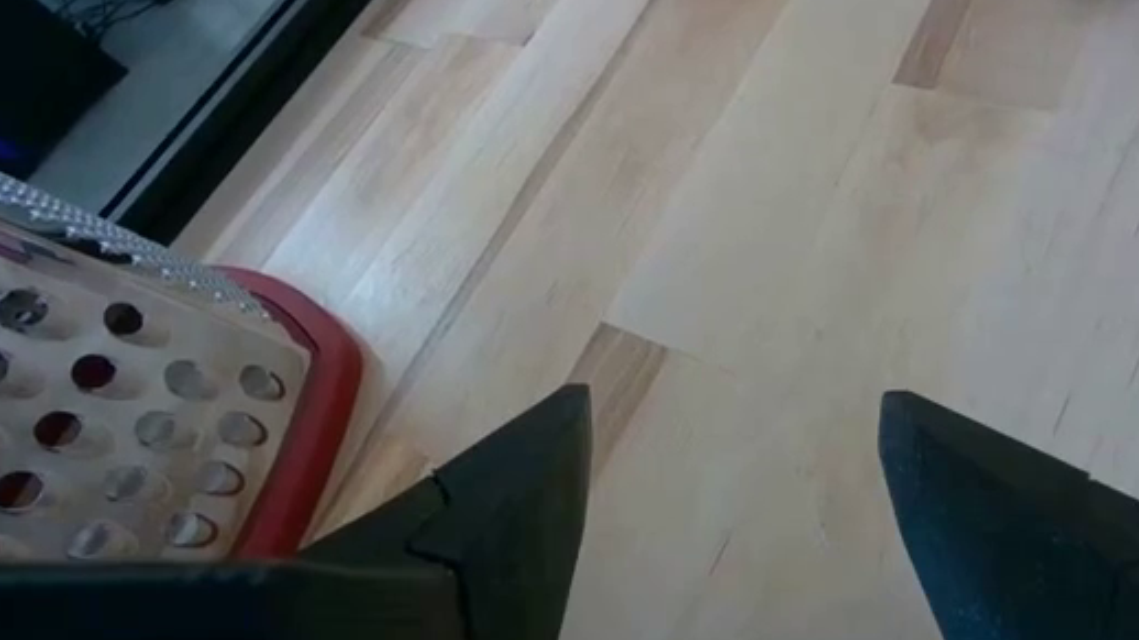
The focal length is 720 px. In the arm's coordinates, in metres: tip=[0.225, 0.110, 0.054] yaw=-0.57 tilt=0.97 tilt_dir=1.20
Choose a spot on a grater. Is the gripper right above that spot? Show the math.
Grater: at (115, 407)
Spot straight below the gripper: (791, 518)
Offset right in the image ≈ -0.137 m
Offset up in the image ≈ 0.019 m
Image right, in the arm's axes = (cos(yaw), sin(yaw)) = (cos(-0.57), sin(-0.57)) = (0.842, -0.540)
Image up, in the arm's axes = (-sin(yaw), cos(yaw)) = (0.540, 0.842)
Move = offset right × image right + offset up × image up = -0.137 × (0.842, -0.540) + 0.019 × (0.540, 0.842) = (-0.105, 0.090) m
New position = tip + move = (0.225, 0.110) + (-0.105, 0.090) = (0.120, 0.200) m
Distance to move = √((-0.105)² + 0.090²) = 0.138 m
Lined up (within 0.02 m)? 0.138 ≥ 0.02, so no
